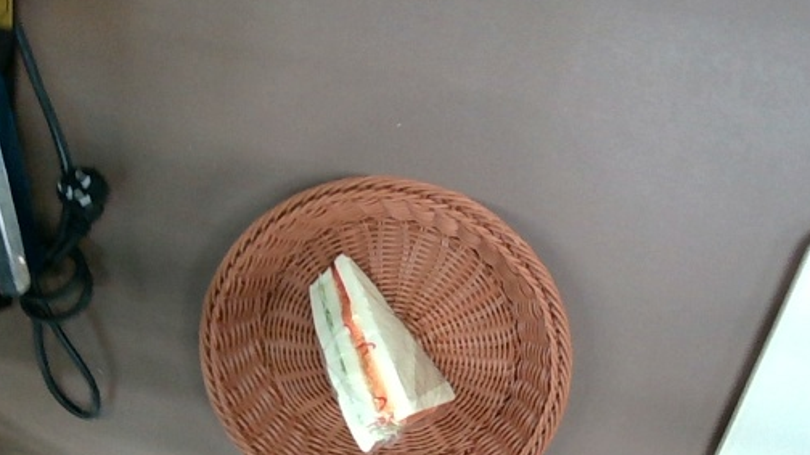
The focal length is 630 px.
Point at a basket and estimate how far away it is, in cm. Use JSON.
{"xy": [478, 444], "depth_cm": 54.1}
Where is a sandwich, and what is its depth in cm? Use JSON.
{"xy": [373, 357], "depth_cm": 44.1}
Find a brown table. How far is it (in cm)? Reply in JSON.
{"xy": [558, 57], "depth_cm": 46.5}
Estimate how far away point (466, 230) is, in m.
0.471
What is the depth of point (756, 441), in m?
0.543
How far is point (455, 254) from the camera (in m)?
0.498
